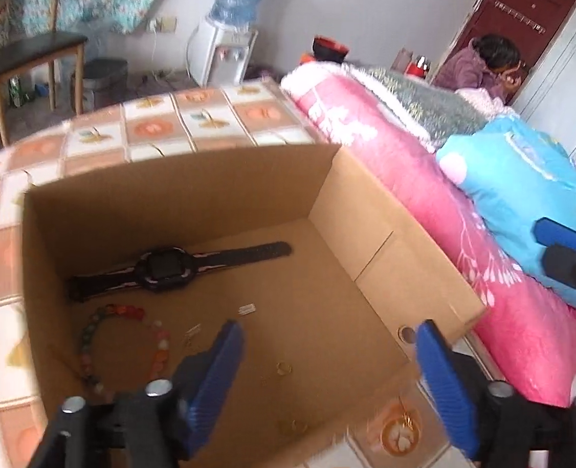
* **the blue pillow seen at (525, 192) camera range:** 38.1 cm
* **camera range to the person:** 125.1 cm
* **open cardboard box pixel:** (377, 263)
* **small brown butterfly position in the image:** No small brown butterfly in view
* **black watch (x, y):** (167, 268)
